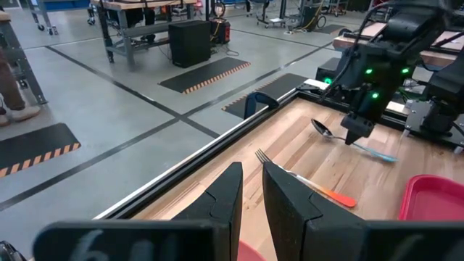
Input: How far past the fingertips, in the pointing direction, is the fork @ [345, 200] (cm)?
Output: 25.6
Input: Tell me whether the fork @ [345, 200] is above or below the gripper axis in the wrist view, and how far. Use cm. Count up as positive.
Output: -20.2
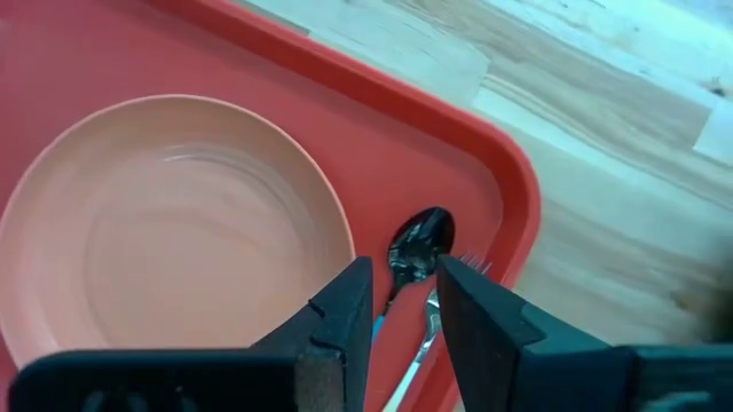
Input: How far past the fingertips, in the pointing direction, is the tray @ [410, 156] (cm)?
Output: 18.8
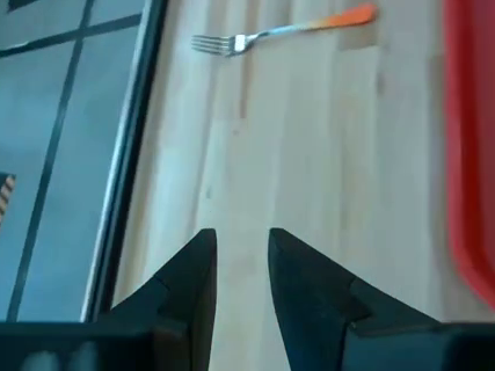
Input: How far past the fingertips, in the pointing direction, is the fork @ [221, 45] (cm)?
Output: 39.9
